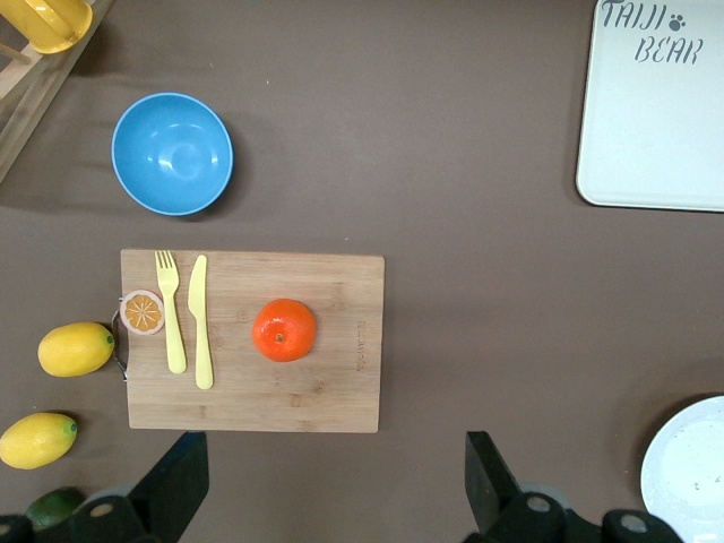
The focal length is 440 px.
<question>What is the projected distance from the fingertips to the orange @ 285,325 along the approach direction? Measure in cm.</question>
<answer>33.9cm.</answer>
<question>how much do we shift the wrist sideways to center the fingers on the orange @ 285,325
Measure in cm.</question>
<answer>8.2cm to the left.</answer>
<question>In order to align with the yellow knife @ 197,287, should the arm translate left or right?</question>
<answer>Left.</answer>
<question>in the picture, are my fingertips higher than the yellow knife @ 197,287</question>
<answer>No.</answer>
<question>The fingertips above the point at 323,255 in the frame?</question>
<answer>No.</answer>
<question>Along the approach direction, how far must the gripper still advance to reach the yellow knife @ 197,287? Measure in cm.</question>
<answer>38.7cm.</answer>
